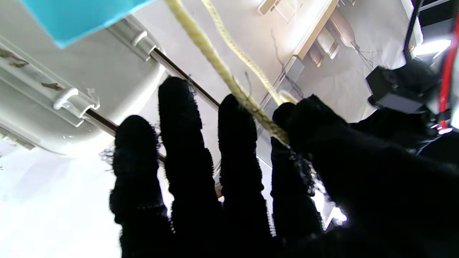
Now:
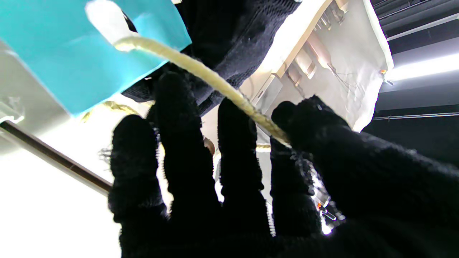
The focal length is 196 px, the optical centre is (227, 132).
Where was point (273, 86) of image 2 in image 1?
[295, 68]
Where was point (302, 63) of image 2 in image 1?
[324, 43]
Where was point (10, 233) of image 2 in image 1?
[71, 205]
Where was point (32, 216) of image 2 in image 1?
[88, 191]
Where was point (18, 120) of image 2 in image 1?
[96, 108]
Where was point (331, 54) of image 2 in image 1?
[354, 31]
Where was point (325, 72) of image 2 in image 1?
[348, 51]
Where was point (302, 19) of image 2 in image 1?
out of view
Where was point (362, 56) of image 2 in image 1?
[388, 32]
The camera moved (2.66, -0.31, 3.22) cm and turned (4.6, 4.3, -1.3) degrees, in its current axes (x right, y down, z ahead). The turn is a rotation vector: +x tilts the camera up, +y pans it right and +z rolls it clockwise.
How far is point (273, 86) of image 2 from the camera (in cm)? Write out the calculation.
Same point in image 1: (295, 68)
Lens distortion: small
Corrected for the turn = (295, 68) rotated by (-4.6, -4.3, 1.3) degrees = (279, 88)
Parallax in x = 279 - 273 = 6 px, too small to triangulate
Depth ~ 64.8 cm
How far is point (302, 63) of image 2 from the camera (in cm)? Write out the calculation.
Same point in image 1: (324, 43)
Lens distortion: small
Corrected for the turn = (324, 43) rotated by (-4.6, -4.3, 1.3) degrees = (305, 66)
Parallax in x = 305 - 302 = 3 px, too small to triangulate
Depth ~ 71.2 cm
